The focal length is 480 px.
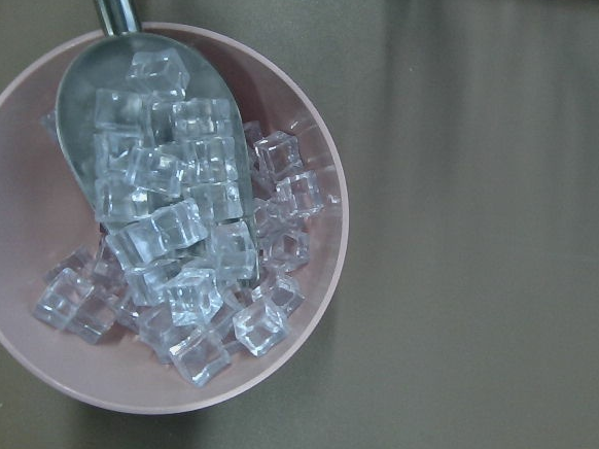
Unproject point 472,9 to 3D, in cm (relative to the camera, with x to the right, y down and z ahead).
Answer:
(12.7, -15.8, 34.4)

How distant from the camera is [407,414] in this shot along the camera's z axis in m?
0.34

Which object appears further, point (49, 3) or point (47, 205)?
point (49, 3)

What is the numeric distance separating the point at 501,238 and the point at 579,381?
119 mm

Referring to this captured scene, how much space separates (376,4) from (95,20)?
0.670ft

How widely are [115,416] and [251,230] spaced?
0.619 ft

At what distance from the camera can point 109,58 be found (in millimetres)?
238

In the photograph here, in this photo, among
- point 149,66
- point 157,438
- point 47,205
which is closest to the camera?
point 149,66

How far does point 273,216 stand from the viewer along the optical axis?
0.29 metres

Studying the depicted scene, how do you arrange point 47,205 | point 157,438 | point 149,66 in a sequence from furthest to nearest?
1. point 157,438
2. point 47,205
3. point 149,66

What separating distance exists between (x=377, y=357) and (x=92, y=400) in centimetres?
18.8

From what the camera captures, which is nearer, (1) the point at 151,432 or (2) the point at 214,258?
(2) the point at 214,258

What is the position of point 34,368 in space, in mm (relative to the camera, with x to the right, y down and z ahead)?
(-134, 73, 245)

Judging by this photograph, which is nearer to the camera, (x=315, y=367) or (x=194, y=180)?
(x=194, y=180)

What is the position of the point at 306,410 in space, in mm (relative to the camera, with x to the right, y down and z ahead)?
(5, 132, 341)

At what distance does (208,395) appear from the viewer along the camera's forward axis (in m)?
0.25

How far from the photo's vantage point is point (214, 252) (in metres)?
0.26

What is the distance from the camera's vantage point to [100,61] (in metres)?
0.24

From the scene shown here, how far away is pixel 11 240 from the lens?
27.4 centimetres

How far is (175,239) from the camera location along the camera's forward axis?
0.830 feet

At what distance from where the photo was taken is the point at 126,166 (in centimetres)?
25.5

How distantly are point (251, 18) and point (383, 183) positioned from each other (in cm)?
15.4

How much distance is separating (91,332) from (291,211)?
0.450 feet
